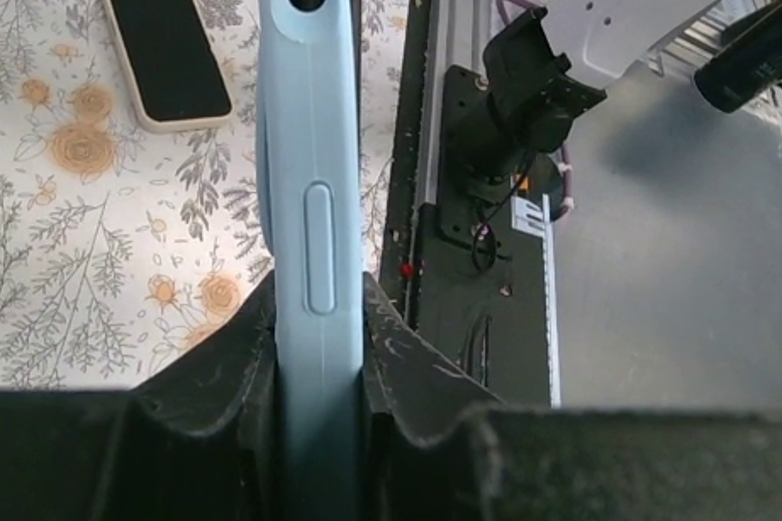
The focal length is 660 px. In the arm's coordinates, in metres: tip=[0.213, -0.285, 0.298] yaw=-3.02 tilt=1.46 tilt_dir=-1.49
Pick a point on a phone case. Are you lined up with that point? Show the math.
Phone case: pixel (160, 128)
Spot straight below the gripper: (142, 495)
Gap right in the image ≈ -0.028 m, after correcting for the viewing angle (in raw pixels, the point is right of the landing spot)
Gap up in the image ≈ 0.248 m
Image right, in the arm's axes = (cos(yaw), sin(yaw)) = (cos(-3.02), sin(-3.02)) = (-0.993, -0.121)
Image up, in the arm's axes = (-sin(yaw), cos(yaw)) = (0.121, -0.993)
Move = gap right * image right + gap up * image up = -0.028 * (-0.993, -0.121) + 0.248 * (0.121, -0.993) = (0.058, -0.243) m
Goal = tip + move = (0.213, -0.285) + (0.058, -0.243) = (0.271, -0.528) m
Distance to move = sqrt(0.058^2 + (-0.243)^2) = 0.250 m
Lined up (within 0.02 m)? 0.250 >= 0.02, so no
